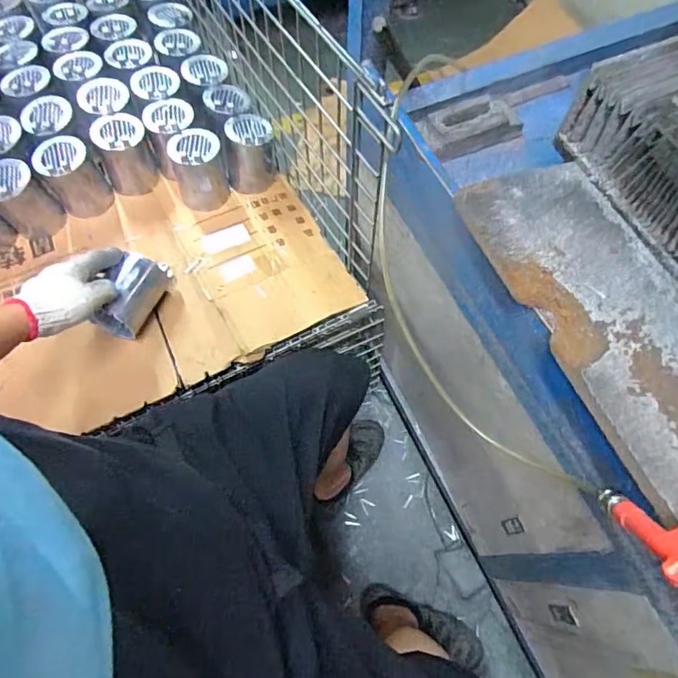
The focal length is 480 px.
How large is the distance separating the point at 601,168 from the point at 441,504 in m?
0.873

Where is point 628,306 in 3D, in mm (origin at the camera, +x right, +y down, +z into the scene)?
(290, -33, 480)

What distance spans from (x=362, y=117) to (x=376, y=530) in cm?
94.7

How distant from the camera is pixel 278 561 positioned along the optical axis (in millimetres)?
483

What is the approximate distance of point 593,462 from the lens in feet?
1.595

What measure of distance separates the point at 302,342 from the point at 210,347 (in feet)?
0.520

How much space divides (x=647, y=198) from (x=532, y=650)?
0.852m

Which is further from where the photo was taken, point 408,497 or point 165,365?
point 408,497

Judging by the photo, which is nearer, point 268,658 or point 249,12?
point 268,658

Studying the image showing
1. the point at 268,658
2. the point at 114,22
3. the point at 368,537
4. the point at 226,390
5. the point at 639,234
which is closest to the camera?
the point at 268,658

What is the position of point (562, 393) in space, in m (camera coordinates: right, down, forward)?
(0.230, 0.056, 0.494)

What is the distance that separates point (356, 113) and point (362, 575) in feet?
3.216

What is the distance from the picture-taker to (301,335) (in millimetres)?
833

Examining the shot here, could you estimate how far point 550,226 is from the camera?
521mm

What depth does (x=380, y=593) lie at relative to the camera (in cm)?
108.3

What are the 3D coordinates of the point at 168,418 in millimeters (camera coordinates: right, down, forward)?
(-220, 103, 618)

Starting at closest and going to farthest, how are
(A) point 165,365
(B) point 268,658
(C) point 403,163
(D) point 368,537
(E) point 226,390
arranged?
(B) point 268,658 < (C) point 403,163 < (E) point 226,390 < (A) point 165,365 < (D) point 368,537

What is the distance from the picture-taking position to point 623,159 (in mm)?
525

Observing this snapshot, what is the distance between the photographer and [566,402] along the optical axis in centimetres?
49.5

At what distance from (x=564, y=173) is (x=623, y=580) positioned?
0.465 metres

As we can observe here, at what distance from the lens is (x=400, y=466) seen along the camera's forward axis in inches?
48.37

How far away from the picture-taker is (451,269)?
2.042 feet

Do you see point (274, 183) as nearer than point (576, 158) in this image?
No
